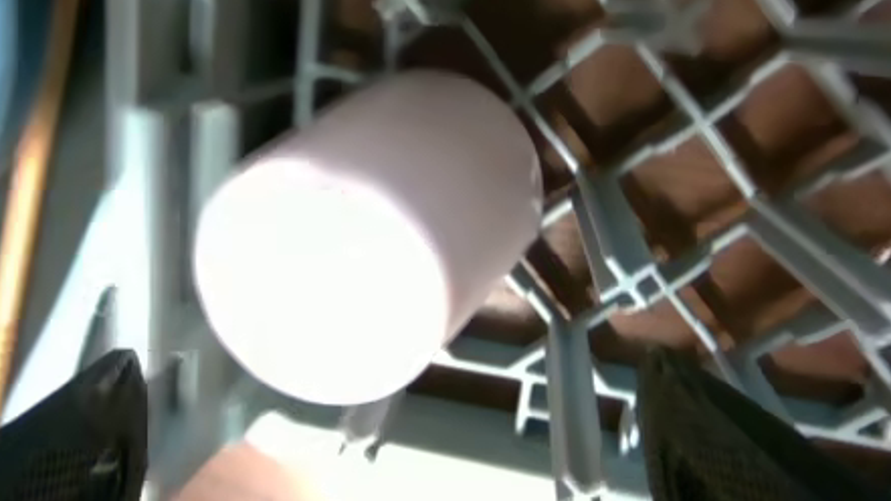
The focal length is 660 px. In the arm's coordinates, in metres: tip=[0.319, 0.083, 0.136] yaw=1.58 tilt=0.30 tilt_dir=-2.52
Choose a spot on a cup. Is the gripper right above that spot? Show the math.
Cup: pixel (368, 227)
Going straight down, the gripper lands at: (431, 310)
Offset right in the picture: about -0.013 m
Offset up in the picture: about 0.016 m
Picture right, in the arm's axes = (cos(yaw), sin(yaw)) = (cos(1.58), sin(1.58)) = (-0.009, 1.000)
Picture up, in the arm's axes = (-sin(yaw), cos(yaw)) = (-1.000, -0.009)
Move = offset right * picture right + offset up * picture up = -0.013 * (-0.009, 1.000) + 0.016 * (-1.000, -0.009) = (-0.016, -0.013) m
Target = tip + move = (0.319, 0.083) + (-0.016, -0.013) = (0.303, 0.070) m
Length of the move = sqrt((-0.016)^2 + (-0.013)^2) = 0.021 m
Lined up (within 0.02 m)? 0.021 >= 0.02, so no
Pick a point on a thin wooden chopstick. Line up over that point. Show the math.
Thin wooden chopstick: pixel (31, 166)
Going straight down, the gripper lands at: (431, 310)
Offset right in the picture: about -0.173 m
Offset up in the picture: about 0.003 m
Picture right, in the arm's axes = (cos(yaw), sin(yaw)) = (cos(1.58), sin(1.58)) = (-0.009, 1.000)
Picture up, in the arm's axes = (-sin(yaw), cos(yaw)) = (-1.000, -0.009)
Move = offset right * picture right + offset up * picture up = -0.173 * (-0.009, 1.000) + 0.003 * (-1.000, -0.009) = (-0.001, -0.173) m
Target = tip + move = (0.319, 0.083) + (-0.001, -0.173) = (0.318, -0.090) m
Length of the move = sqrt((-0.001)^2 + (-0.173)^2) = 0.173 m
Lined up to begin with (within 0.02 m)? 0.173 >= 0.02, so no
